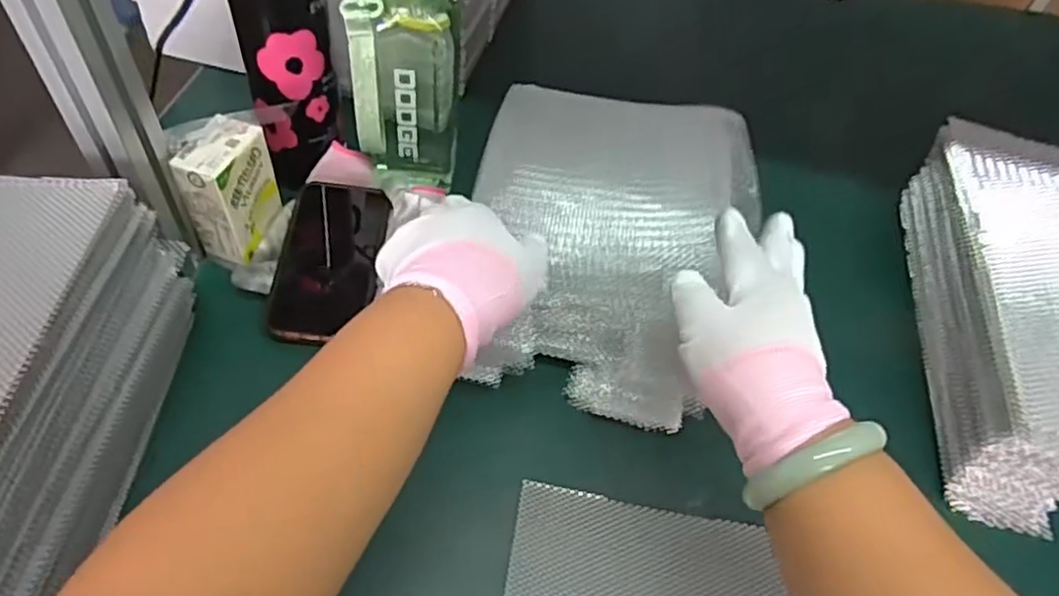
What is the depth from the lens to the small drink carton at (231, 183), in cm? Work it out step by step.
Edge pixels: (206, 120), (248, 263)
Actual span across the line of sight ≈ 12.0 cm
Apparent span = √((248 - 206)² + (263 - 120)²) = 149 px
Focal length ≈ 660 px
Depth = focal length × actual span / apparent span = 660 × 12.0 / 149 = 53.2 cm
